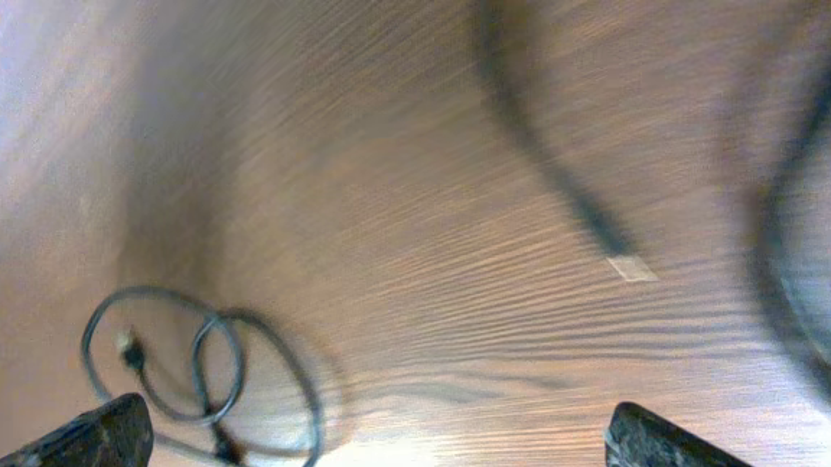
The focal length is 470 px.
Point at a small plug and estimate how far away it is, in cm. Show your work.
Position in the image: (130, 348)
Edges: (120, 332), (142, 369)
Apparent span = √((142 - 120)² + (369 - 332)²) = 43 px
True span ≈ 3.9 cm
Depth = focal length × true span / apparent span = 470 × 3.9 / 43 = 42.6 cm
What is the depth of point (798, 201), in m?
0.16
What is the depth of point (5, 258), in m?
0.52
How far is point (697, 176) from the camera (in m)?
0.17
